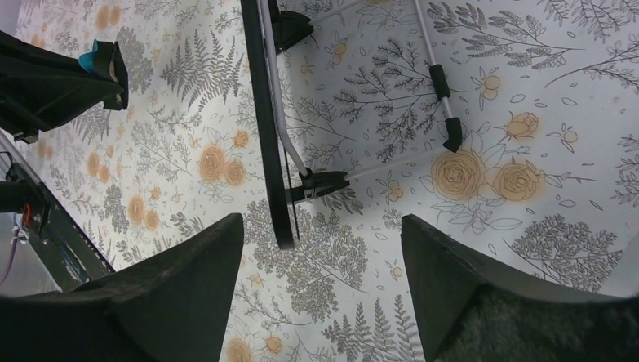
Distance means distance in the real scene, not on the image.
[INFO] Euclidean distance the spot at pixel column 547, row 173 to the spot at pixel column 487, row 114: 6 centimeters
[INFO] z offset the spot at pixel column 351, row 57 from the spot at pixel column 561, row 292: 25 centimeters
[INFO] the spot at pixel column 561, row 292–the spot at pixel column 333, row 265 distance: 26 centimeters
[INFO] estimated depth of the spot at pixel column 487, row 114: 26 centimeters
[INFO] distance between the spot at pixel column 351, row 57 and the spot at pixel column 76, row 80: 26 centimeters
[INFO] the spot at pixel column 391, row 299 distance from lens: 29 centimeters
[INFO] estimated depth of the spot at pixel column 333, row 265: 32 centimeters
